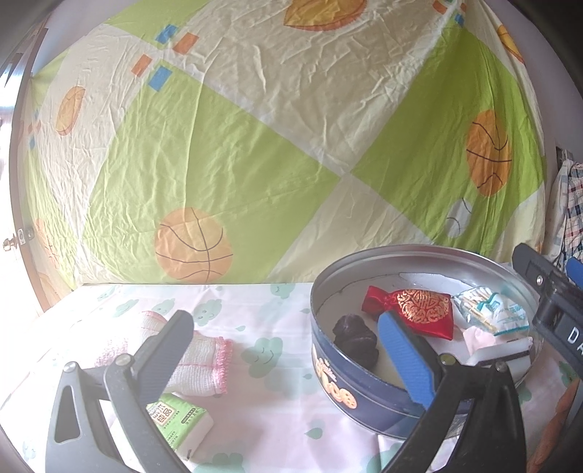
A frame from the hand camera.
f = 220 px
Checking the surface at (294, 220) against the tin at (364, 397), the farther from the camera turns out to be the surface at (294, 220).
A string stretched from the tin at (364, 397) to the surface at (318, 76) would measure 349 mm.
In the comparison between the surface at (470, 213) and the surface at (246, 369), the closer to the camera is the surface at (246, 369).
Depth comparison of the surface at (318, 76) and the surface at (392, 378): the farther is the surface at (318, 76).
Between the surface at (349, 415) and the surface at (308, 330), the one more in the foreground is the surface at (349, 415).
